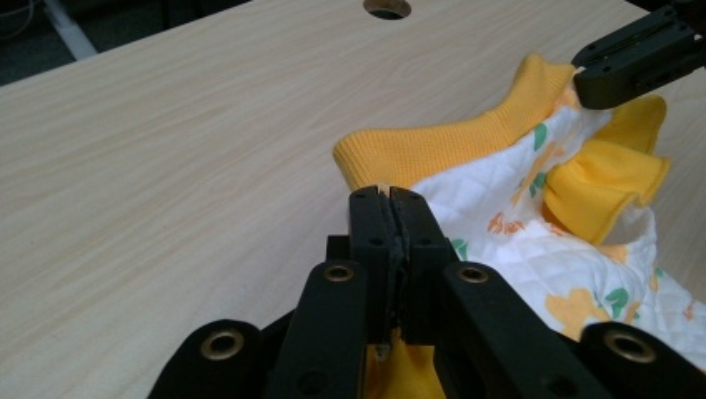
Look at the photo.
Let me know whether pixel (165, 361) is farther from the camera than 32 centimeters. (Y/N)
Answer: N
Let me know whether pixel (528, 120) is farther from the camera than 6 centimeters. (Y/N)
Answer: Y
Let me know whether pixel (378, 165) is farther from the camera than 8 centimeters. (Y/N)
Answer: Y
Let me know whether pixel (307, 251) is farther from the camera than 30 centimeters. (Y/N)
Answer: N
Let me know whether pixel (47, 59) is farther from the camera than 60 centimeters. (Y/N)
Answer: Y
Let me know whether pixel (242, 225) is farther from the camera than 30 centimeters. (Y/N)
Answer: N
